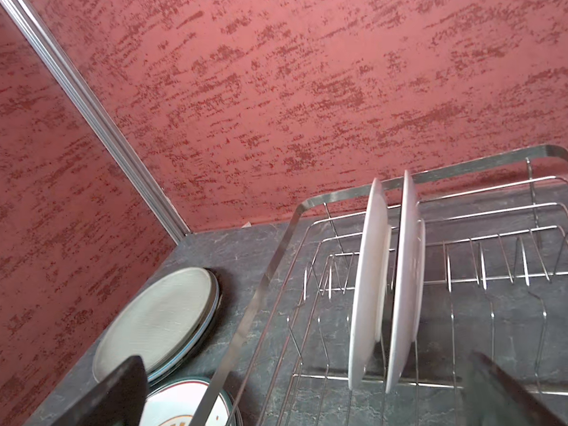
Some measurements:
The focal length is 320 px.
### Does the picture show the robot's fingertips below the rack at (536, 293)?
yes

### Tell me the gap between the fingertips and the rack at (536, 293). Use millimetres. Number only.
339

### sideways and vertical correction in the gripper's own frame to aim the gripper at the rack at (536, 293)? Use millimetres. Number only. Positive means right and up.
244, -147

